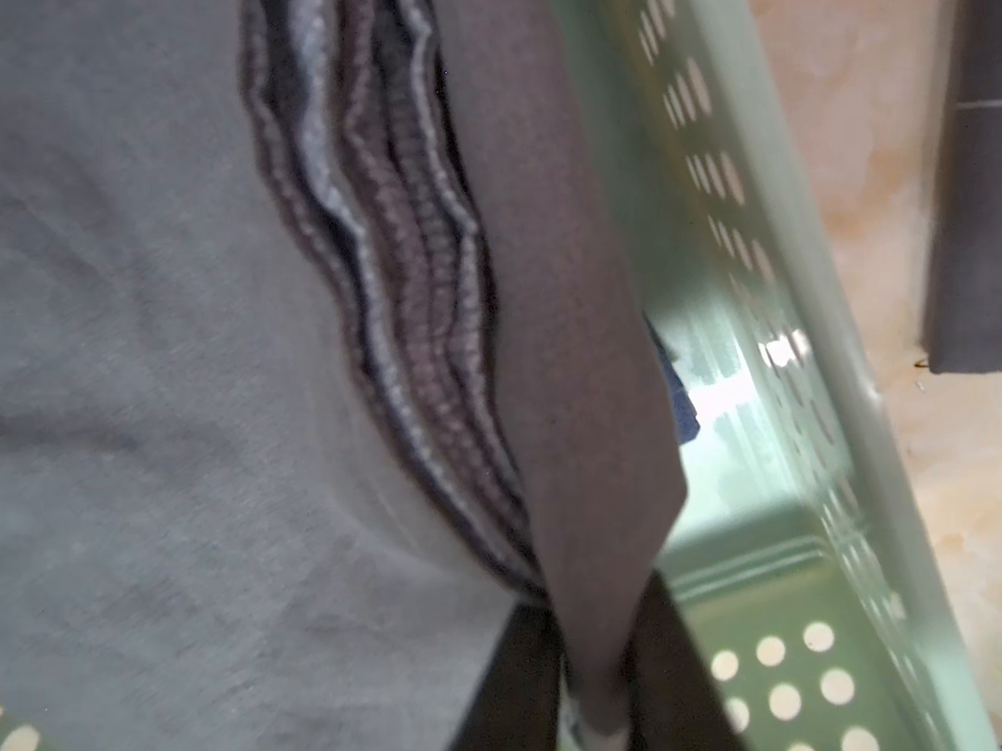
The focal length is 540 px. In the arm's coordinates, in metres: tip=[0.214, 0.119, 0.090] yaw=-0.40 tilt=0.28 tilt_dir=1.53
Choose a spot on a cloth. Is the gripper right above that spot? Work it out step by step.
Cloth: at (125, 522)
Where the gripper would land: (610, 422)
Offset right in the image ≈ -0.117 m
Offset up in the image ≈ -0.006 m
Image right, in the arm's axes = (cos(yaw), sin(yaw)) = (cos(-0.40), sin(-0.40)) = (0.921, -0.389)
Image up, in the arm's axes = (-sin(yaw), cos(yaw)) = (0.389, 0.921)
Move = offset right * image right + offset up * image up = -0.117 * (0.921, -0.389) + (-0.006) * (0.389, 0.921) = (-0.110, 0.040) m
Target = tip + move = (0.214, 0.119) + (-0.110, 0.040) = (0.104, 0.159) m
Length of the move = sqrt((-0.110)^2 + 0.040^2) = 0.117 m
Lined up (within 0.02 m)? 0.117 >= 0.02, so no
